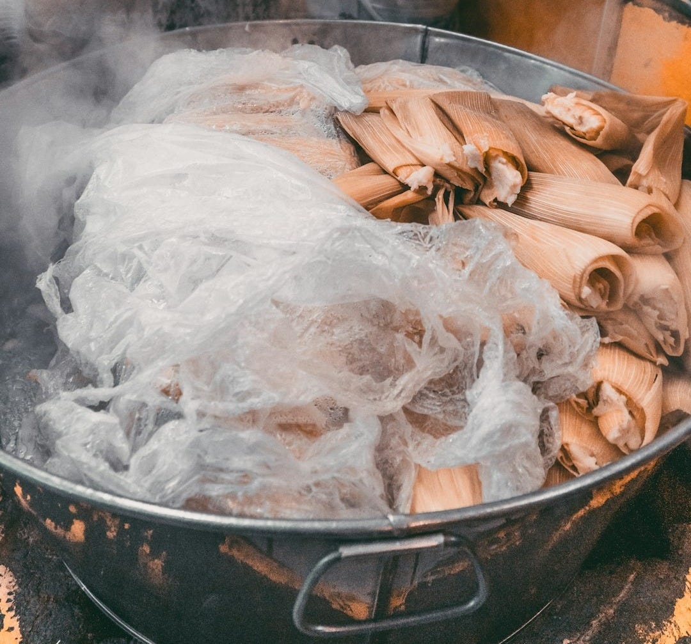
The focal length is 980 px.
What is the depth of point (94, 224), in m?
0.74
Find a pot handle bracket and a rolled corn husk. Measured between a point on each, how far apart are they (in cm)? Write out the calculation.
Pot handle bracket: at (399, 618), depth ≈ 60.8 cm
Rolled corn husk: at (567, 259), depth ≈ 70.2 cm
Difference in the image plane ≈ 26.0 cm
Depth difference = 70.2 - 60.8 = 9.4 cm
Straight-line distance = √(difference in the image plane² + depth difference²) = √(26.0² + 9.4²) = 27.6 cm
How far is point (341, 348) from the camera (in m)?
0.65
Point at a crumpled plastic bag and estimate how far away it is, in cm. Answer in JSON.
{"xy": [287, 339], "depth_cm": 63.3}
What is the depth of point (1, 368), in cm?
80.9
